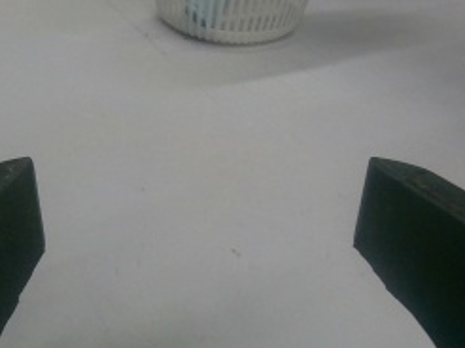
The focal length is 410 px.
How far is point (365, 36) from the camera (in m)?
0.370
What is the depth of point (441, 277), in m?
0.078
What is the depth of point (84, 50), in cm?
29.2
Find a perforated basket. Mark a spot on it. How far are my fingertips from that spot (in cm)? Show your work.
Where the fingertips would meet: at (197, 190), depth: about 10.8 cm
Perforated basket: at (225, 12), depth: about 29.8 cm
Ahead = object depth - fingertip depth = 29.8 - 10.8 = 19.0 cm
Right of the fingertips: about 2.9 cm
Down from the fingertips: about -13.8 cm
Straight-line distance = sqrt(ahead^2 + right^2 + down^2) = sqrt(19.0^2 + 2.9^2 + (-13.8)^2) = 23.7 cm
